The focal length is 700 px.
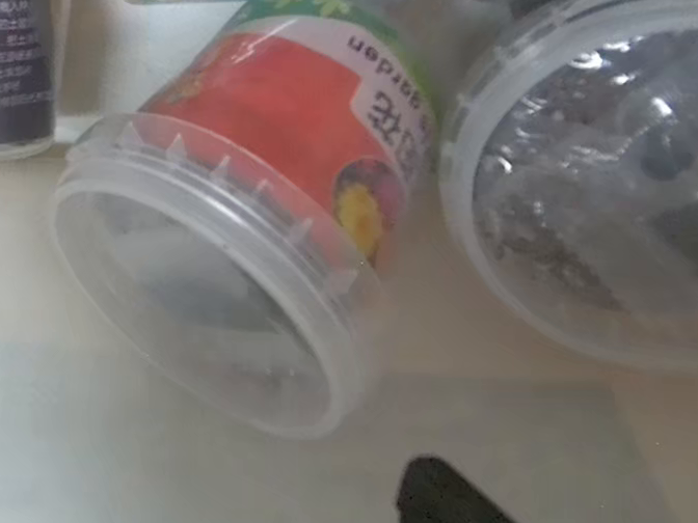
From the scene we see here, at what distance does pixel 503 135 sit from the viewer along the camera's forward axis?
0.524 ft

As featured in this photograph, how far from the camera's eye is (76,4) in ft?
0.634

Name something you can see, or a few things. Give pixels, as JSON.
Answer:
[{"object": "red-labelled jar", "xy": [278, 115]}]

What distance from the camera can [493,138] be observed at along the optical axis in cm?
16.0

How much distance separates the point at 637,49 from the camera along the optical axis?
0.151 m

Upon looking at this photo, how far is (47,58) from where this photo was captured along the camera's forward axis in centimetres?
16.3
